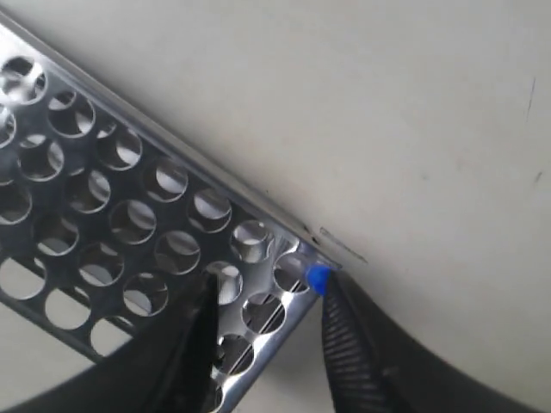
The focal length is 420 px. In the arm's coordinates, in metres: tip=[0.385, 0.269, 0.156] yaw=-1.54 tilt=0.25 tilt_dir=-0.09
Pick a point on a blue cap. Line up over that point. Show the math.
Blue cap: at (318, 273)
Spot straight below the gripper: (264, 235)
Offset right in the picture ≈ 0.022 m
Offset up in the picture ≈ -0.009 m
Picture right, in the arm's axes = (cos(yaw), sin(yaw)) = (cos(-1.54), sin(-1.54)) = (0.031, -1.000)
Picture up, in the arm's axes = (-sin(yaw), cos(yaw)) = (1.000, 0.031)
Move = offset right × picture right + offset up × picture up = 0.022 × (0.031, -1.000) + (-0.009) × (1.000, 0.031) = (-0.008, -0.022) m
Target = tip + move = (0.385, 0.269) + (-0.008, -0.022) = (0.377, 0.247) m
Length of the move = √((-0.008)² + (-0.022)²) = 0.023 m
Lined up before the move (within 0.02 m)? 0.023 ≥ 0.02, so no
